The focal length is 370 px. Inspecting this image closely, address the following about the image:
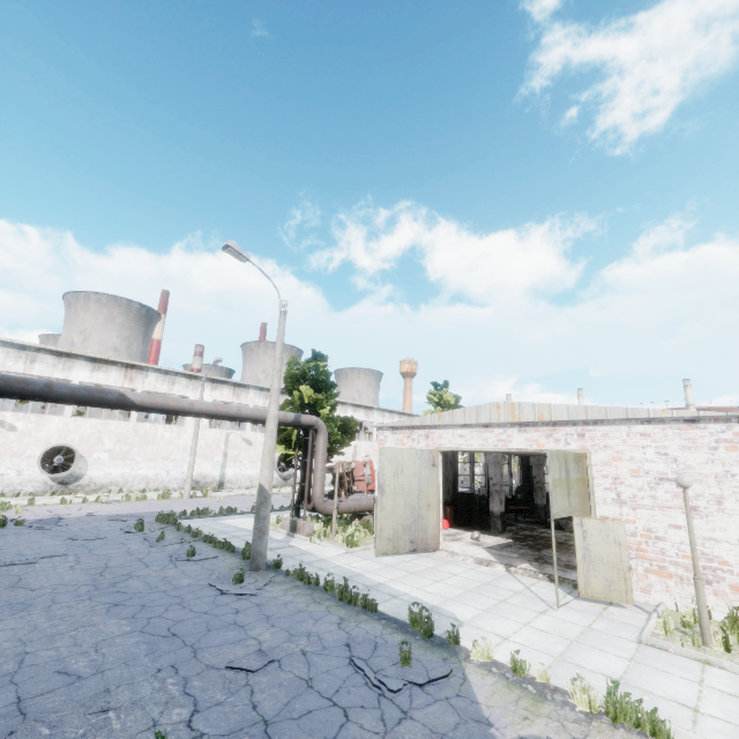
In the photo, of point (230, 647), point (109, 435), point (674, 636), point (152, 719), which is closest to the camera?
point (152, 719)

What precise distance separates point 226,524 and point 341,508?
18.8 ft

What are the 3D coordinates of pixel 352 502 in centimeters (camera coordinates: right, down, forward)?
(-85, 679, 1881)

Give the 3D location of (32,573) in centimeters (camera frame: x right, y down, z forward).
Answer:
(-945, 572, 1038)

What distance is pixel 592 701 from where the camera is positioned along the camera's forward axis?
5559 millimetres

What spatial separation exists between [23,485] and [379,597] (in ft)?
88.6

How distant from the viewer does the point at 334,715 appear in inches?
206

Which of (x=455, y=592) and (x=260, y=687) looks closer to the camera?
(x=260, y=687)

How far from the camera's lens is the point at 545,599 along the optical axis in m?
10.0

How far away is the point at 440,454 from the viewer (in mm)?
15594

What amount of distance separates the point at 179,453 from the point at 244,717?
29.7 meters

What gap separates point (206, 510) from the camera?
1998cm

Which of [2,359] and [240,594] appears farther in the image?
[2,359]

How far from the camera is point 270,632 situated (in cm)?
757

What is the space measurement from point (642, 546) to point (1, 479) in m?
33.6

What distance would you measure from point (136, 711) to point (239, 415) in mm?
10415

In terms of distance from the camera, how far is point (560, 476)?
10.3 meters

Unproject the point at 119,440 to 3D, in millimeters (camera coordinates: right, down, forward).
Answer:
(-19060, 5414, 28172)

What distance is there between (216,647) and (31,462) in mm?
26304

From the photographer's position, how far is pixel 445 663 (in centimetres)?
670

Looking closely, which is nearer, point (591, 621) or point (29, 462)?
point (591, 621)

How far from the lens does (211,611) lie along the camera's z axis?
843 cm

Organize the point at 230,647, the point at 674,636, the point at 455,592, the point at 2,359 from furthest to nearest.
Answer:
the point at 2,359
the point at 455,592
the point at 674,636
the point at 230,647
